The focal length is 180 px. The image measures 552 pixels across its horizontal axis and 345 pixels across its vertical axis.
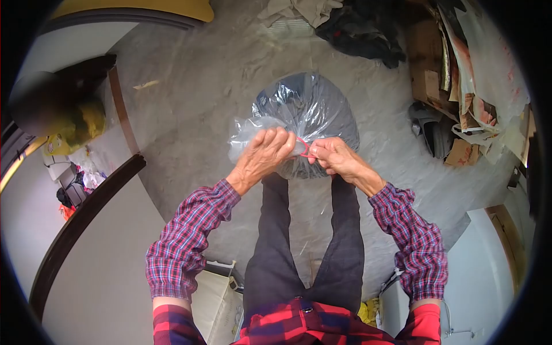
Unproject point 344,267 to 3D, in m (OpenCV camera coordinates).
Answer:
(0.200, 0.241, 0.398)

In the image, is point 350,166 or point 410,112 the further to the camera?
point 410,112

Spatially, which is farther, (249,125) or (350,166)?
(249,125)

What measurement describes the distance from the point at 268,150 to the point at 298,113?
0.089m

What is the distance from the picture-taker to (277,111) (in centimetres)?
31.5

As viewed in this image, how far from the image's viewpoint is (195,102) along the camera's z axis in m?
0.811

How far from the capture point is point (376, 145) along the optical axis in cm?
76.4

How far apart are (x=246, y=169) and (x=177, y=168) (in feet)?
3.113

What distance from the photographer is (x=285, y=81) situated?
30.2 centimetres

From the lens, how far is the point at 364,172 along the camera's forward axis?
10.16 inches

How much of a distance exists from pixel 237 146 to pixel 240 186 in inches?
2.92

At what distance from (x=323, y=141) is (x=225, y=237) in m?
1.333

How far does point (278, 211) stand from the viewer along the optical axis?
1.837ft

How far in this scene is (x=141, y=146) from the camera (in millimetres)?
1025

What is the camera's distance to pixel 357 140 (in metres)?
0.354

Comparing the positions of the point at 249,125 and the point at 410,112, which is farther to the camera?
the point at 410,112

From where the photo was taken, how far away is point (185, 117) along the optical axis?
2.867 ft

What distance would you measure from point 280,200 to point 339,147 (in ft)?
1.168

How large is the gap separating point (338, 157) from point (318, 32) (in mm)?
626

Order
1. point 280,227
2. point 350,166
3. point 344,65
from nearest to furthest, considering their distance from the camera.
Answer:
point 350,166 → point 280,227 → point 344,65

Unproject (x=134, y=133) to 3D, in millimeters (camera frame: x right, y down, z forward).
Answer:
(-964, -314, 969)

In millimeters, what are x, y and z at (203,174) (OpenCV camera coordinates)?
(-418, -19, 1072)

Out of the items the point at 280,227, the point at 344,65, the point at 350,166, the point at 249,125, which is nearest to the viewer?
the point at 350,166
